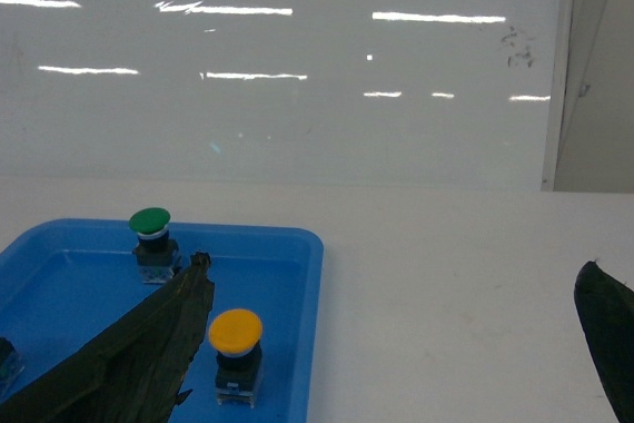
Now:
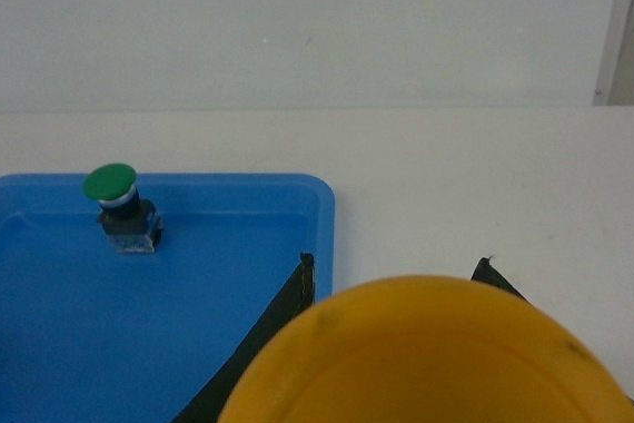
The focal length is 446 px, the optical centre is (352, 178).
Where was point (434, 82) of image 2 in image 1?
[409, 168]
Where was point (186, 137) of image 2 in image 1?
[202, 202]
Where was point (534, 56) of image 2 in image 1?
[490, 150]
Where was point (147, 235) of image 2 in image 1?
[170, 268]
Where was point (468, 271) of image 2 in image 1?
[429, 309]
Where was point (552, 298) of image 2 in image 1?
[496, 331]
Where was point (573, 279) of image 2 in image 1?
[514, 318]
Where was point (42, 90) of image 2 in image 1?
[86, 161]
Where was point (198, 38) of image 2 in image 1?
[220, 125]
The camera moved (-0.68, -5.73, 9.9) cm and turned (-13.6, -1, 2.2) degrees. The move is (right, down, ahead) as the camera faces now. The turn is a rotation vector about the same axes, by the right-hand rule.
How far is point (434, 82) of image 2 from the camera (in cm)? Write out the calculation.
Same point in image 1: (409, 168)
Lens distortion: small
With the camera's turn undone = (409, 168) rotated by (13.6, 1, -2.2) degrees = (417, 57)
Shift in y = 57 - 82 = -25 px
Pixels from centre = 57 - 178 = -121 px
Depth = (focal length * move down - pixels from centre * move ahead) / shift = (446 * (-5.73) - (-121) * 9.9) / (-25) = (-2555.58 - (-1197.9)) / (-25) = -1357.68 / (-25) = 54.3 cm
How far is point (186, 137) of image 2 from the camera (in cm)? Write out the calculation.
Same point in image 1: (202, 202)
Lens distortion: small
With the camera's turn undone = (202, 202) rotated by (13.6, 1, -2.2) degrees = (208, 101)
Shift in y = 101 - 137 = -36 px
Pixels from centre = 101 - 178 = -77 px
Depth = (focal length * move down - pixels from centre * move ahead) / shift = (446 * (-5.73) - (-77) * 9.9) / (-36) = (-2555.58 - (-762.3)) / (-36) = -1793.28 / (-36) = 49.8 cm
